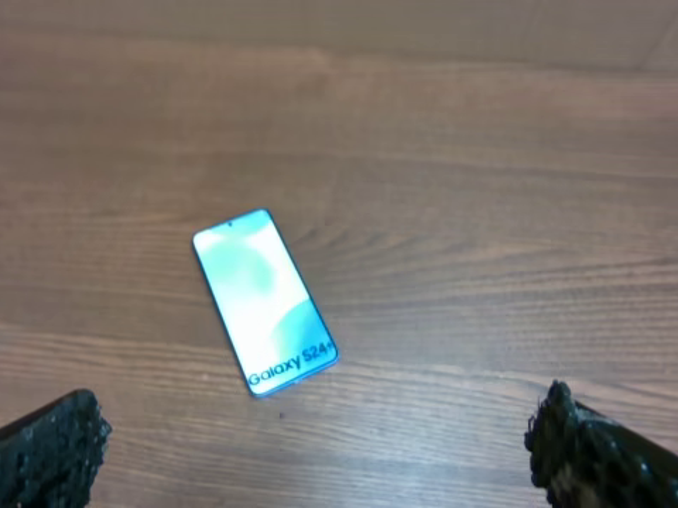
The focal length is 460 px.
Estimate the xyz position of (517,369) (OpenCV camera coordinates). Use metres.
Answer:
(0.142, 0.092, 0.368)

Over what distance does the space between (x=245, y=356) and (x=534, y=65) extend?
468 mm

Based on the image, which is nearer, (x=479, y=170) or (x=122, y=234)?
(x=122, y=234)

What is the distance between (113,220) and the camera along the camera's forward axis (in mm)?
422

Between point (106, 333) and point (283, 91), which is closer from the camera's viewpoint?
point (106, 333)

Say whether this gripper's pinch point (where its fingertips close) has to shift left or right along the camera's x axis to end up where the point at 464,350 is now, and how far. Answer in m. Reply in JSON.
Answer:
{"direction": "right", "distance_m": 0.105}

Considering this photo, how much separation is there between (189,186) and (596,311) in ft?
1.265

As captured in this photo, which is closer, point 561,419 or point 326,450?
point 561,419

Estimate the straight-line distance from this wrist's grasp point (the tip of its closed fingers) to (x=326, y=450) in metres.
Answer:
0.263

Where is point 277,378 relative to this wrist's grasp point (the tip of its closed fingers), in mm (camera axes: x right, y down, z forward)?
(-44, 62, 254)

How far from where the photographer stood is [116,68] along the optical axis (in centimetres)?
52.0

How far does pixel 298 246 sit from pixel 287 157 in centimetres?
10.5

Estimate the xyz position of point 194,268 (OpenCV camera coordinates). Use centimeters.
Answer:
(-12.8, 1.3, 40.1)

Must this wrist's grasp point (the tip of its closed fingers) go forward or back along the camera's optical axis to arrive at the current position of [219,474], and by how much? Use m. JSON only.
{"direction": "forward", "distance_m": 0.228}

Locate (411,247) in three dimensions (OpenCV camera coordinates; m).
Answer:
(0.065, -0.006, 0.419)

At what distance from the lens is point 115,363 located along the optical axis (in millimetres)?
359

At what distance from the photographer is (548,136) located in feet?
1.609

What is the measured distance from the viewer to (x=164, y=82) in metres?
0.511

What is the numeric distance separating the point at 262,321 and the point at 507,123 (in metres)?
0.337

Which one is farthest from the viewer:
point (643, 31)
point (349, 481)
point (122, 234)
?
point (643, 31)

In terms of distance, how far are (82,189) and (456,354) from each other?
379 mm

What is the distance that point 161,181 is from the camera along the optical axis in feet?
1.459

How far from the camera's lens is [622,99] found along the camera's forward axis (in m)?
0.521

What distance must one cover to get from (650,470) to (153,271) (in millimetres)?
392

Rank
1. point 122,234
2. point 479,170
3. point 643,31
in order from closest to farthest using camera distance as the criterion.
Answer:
point 122,234
point 479,170
point 643,31

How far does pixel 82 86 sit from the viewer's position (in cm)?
50.5

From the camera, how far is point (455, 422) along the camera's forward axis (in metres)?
0.347
